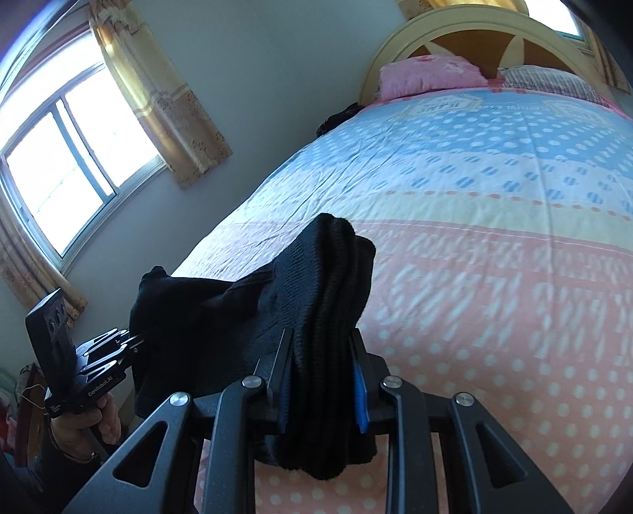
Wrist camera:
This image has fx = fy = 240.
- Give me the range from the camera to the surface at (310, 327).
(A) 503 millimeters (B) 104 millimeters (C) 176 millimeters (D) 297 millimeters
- (B) 104 millimeters
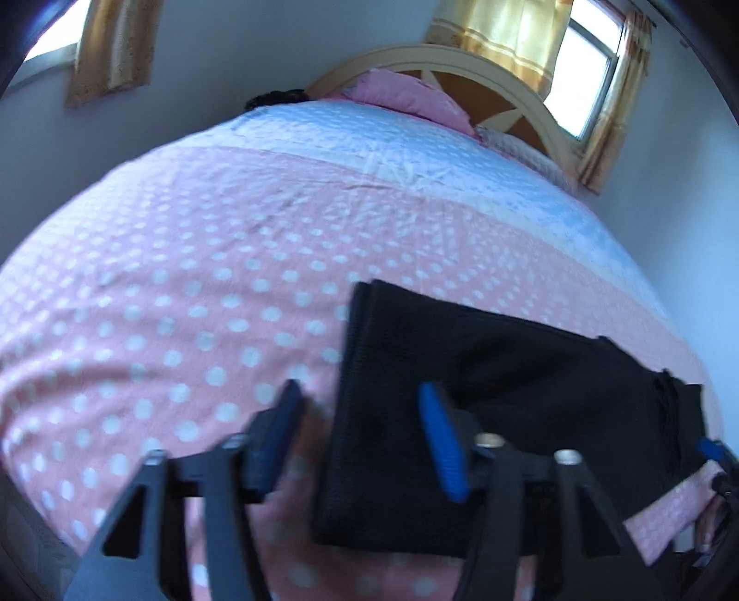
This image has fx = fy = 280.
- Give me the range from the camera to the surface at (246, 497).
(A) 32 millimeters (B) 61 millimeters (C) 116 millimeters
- (B) 61 millimeters
